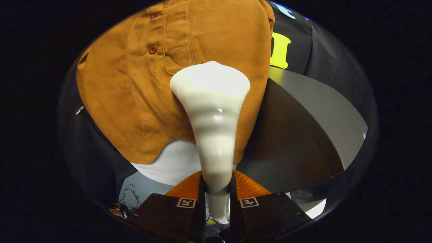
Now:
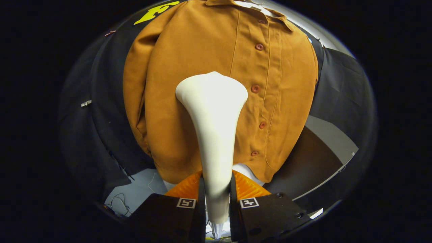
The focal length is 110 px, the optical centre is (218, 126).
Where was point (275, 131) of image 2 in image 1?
hidden
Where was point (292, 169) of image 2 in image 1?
[260, 151]
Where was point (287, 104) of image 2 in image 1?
[211, 52]
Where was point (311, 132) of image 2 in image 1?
[278, 91]
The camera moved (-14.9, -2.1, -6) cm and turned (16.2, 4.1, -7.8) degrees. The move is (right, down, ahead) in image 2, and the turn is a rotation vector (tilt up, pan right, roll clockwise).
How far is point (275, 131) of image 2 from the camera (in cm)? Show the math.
Same point in image 1: hidden, so can't triangulate
Depth ≈ 21.9 cm
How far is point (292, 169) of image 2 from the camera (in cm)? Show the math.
Same point in image 1: (260, 151)
Lens distortion: too large to triangulate
Depth ≈ 23.2 cm
